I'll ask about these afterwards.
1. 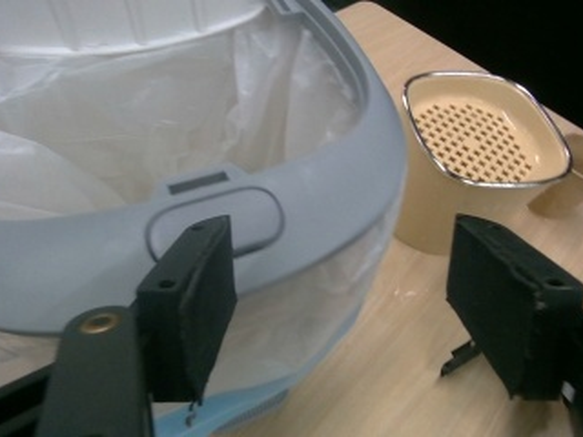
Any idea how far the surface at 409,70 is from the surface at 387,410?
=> 18.7in
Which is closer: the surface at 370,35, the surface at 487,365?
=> The surface at 487,365
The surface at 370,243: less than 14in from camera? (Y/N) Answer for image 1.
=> Y
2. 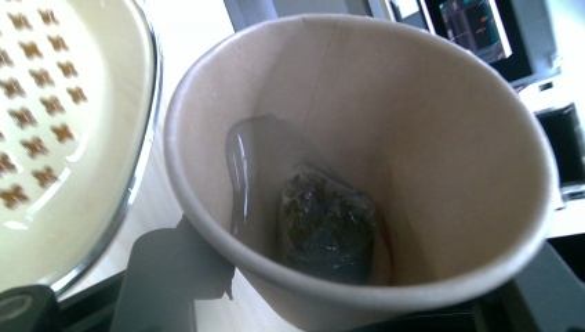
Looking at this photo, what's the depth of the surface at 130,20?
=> 5.1in
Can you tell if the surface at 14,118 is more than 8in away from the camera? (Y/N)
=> N
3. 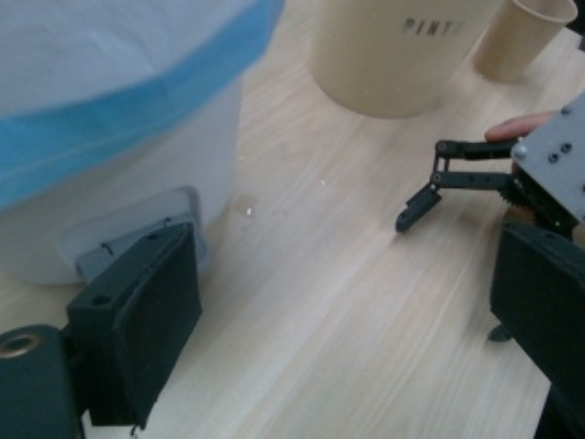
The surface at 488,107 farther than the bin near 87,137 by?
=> 11.2in
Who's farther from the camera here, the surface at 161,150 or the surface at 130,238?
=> The surface at 130,238
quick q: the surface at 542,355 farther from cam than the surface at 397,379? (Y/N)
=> N
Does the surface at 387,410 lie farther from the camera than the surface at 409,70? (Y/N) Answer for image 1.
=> N
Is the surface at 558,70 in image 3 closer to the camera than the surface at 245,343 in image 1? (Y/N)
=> N
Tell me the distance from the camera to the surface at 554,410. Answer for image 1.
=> 13.4in
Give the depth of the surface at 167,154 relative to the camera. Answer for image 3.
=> 7.0in
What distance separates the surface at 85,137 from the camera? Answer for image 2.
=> 4.8in
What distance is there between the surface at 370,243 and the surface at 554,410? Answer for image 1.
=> 12.9in
